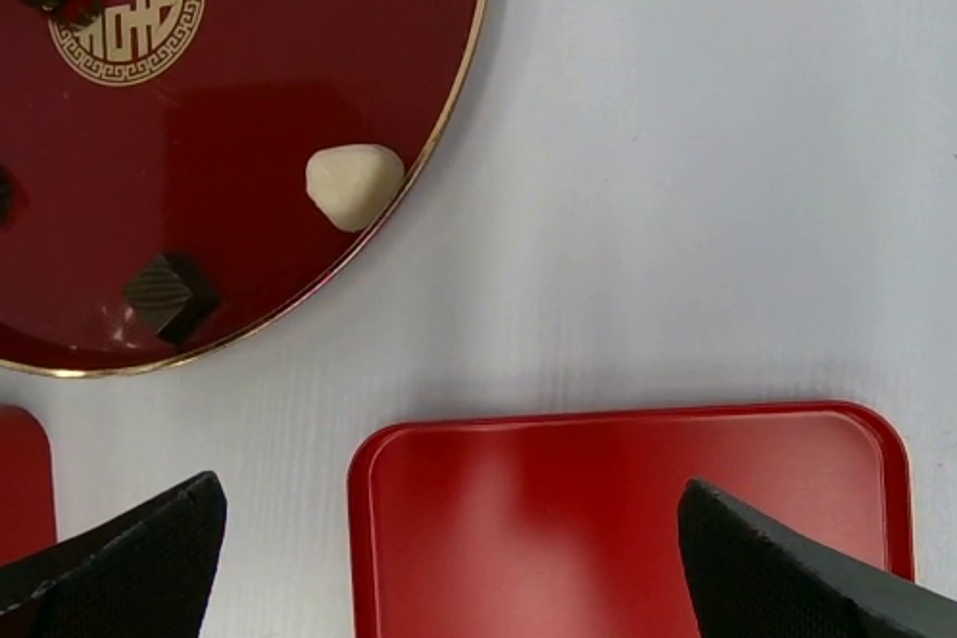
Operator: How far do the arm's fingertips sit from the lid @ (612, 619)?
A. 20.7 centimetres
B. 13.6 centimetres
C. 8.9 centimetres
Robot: B
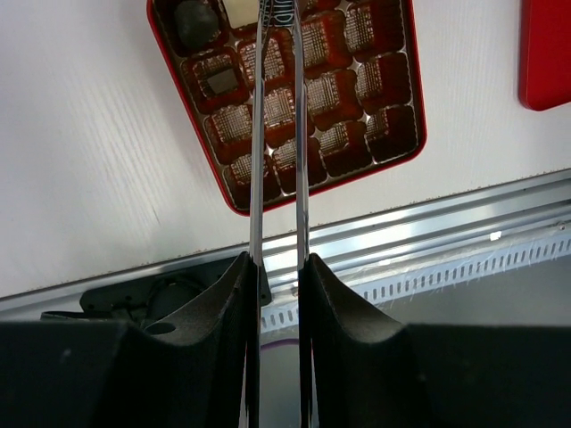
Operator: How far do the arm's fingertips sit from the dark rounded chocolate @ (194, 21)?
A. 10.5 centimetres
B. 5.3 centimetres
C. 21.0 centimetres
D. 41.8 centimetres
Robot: C
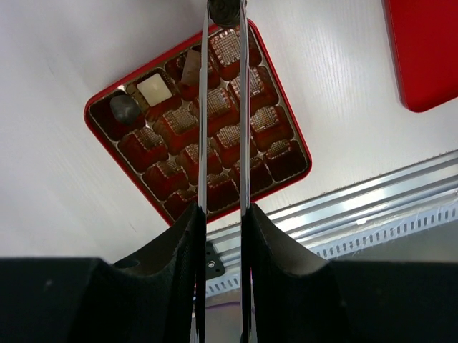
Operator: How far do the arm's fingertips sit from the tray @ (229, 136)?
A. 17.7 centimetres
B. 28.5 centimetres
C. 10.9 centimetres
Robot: A
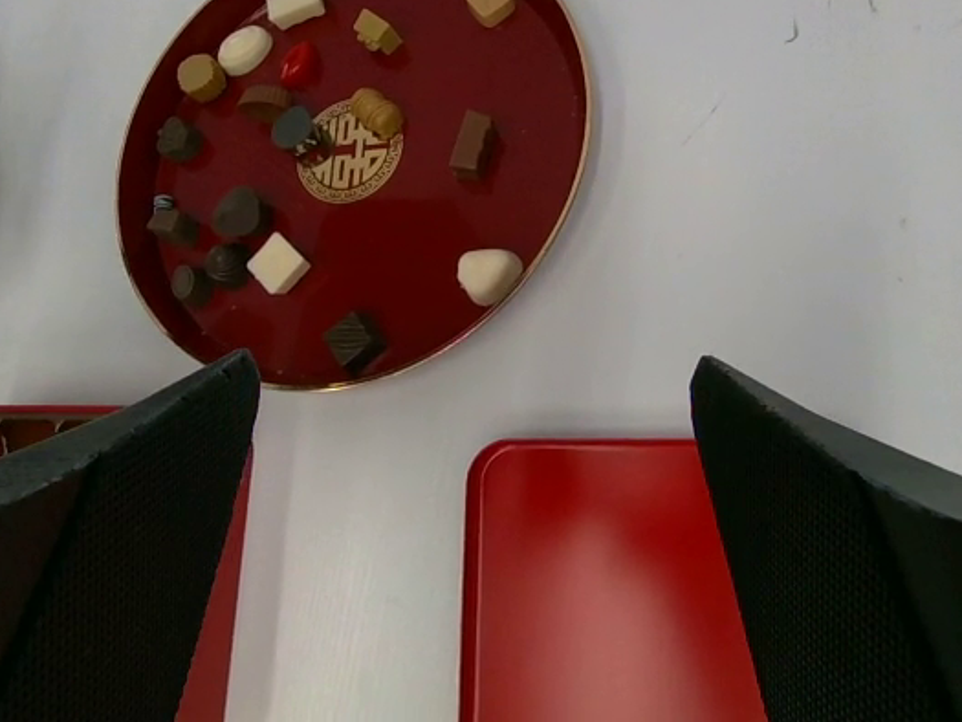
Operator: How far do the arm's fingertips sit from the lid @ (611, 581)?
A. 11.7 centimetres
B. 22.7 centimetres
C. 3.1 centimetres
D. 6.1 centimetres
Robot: B
